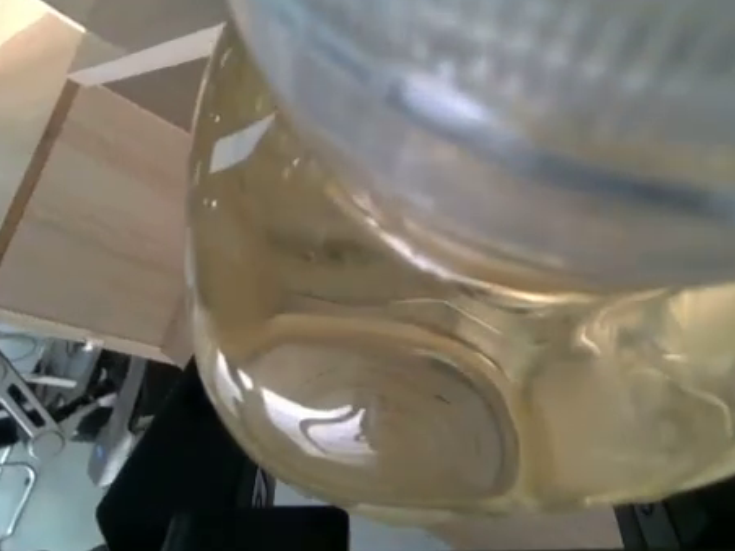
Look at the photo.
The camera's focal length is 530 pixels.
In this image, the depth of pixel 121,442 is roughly 1.8 m.
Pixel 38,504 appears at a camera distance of 2.4 m.
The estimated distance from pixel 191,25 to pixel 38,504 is 2.7 m.
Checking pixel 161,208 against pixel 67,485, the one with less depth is pixel 161,208.
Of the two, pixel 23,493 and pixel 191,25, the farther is pixel 23,493.
